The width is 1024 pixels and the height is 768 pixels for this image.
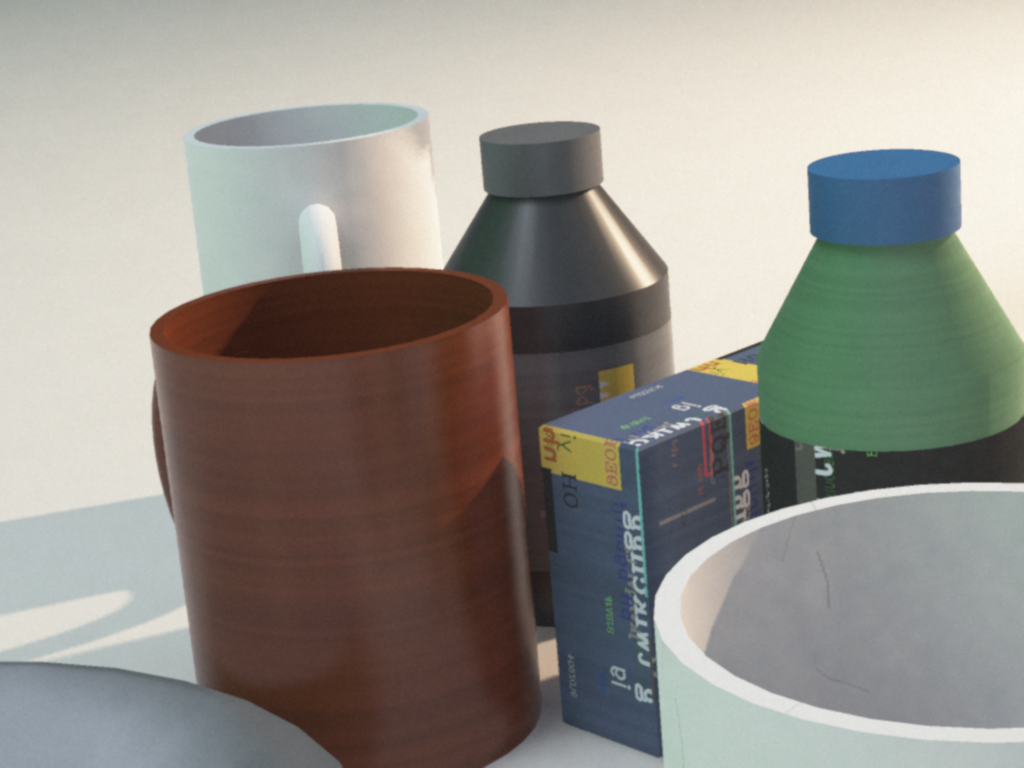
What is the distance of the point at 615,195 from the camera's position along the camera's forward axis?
1.02 meters

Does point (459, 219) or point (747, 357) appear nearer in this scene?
point (747, 357)

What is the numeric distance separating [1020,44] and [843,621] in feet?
3.81

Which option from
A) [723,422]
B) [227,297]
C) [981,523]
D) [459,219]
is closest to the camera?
[981,523]

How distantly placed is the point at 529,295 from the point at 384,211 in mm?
88

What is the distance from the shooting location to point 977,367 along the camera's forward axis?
40.5 cm

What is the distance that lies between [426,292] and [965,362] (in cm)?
13.6

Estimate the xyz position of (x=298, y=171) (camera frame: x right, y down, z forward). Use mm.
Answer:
(-57, -57, 565)

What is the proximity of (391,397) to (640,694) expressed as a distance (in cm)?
8.6

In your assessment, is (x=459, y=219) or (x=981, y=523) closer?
(x=981, y=523)

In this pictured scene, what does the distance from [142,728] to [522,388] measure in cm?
12.5

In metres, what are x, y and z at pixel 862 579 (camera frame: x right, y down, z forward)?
(0.046, 0.026, 0.277)

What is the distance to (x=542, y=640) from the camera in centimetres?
51.8

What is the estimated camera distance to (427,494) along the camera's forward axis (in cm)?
43.3

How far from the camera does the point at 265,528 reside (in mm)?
432

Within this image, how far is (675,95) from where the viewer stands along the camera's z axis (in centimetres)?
129.1

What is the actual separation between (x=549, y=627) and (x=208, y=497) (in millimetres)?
119

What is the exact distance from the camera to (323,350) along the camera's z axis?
0.49 meters

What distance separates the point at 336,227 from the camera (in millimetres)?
557

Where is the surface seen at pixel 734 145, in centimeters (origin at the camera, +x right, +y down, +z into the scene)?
(11.8, -12.7, 111.9)

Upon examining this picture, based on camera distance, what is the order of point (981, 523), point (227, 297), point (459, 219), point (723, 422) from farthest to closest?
point (459, 219)
point (227, 297)
point (723, 422)
point (981, 523)

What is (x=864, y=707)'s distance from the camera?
11.12 inches

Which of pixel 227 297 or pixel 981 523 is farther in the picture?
pixel 227 297
